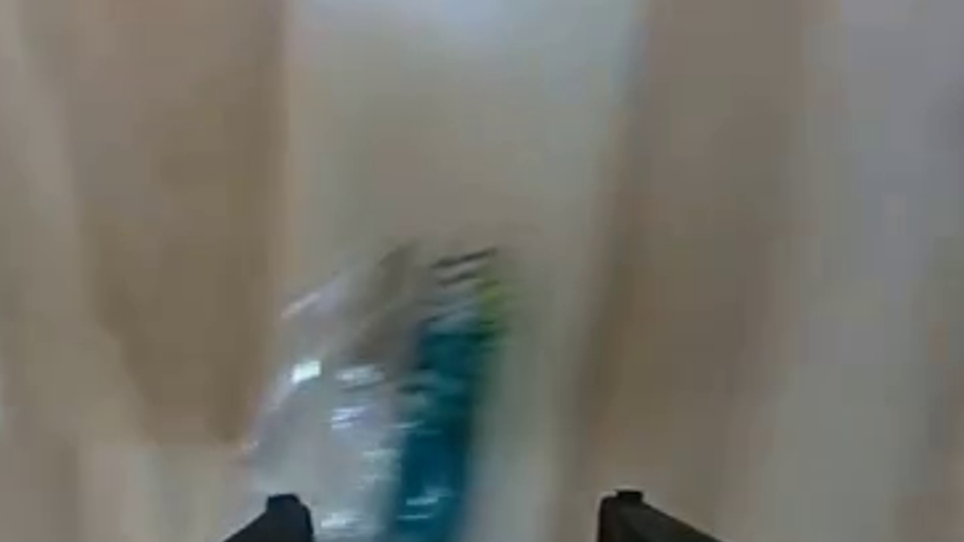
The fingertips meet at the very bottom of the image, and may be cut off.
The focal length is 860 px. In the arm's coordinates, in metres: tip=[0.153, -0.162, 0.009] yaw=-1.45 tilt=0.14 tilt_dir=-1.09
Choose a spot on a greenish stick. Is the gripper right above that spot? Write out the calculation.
Greenish stick: at (397, 535)
Spot straight below the gripper: (433, 473)
Offset right in the image ≈ -0.005 m
Offset up in the image ≈ -0.009 m
Image right, in the arm's axes = (cos(yaw), sin(yaw)) = (cos(-1.45), sin(-1.45)) = (0.121, -0.993)
Image up, in the arm's axes = (-sin(yaw), cos(yaw)) = (0.993, 0.121)
Move = offset right × image right + offset up × image up = -0.005 × (0.121, -0.993) + (-0.009) × (0.993, 0.121) = (-0.010, 0.004) m
Goal = tip + move = (0.153, -0.162) + (-0.010, 0.004) = (0.143, -0.158) m
Length of the move = √((-0.010)² + 0.004²) = 0.011 m
Lined up (within 0.02 m)? 0.011 < 0.02, so yes
